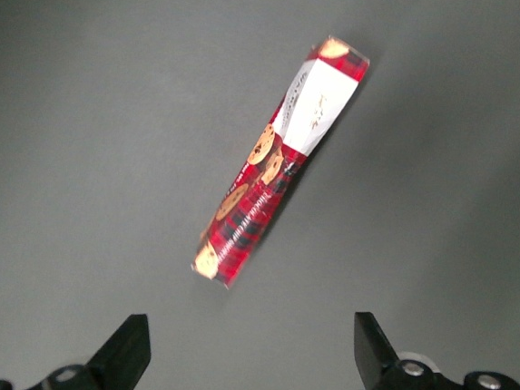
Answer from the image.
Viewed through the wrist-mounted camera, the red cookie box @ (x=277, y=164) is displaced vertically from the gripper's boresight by 6.0 cm up.
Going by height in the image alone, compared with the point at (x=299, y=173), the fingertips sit lower.
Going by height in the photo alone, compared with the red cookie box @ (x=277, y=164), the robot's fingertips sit lower.
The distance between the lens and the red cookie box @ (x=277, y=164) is 30.6 cm.
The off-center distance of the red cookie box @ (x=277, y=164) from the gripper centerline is 1.5 cm right.
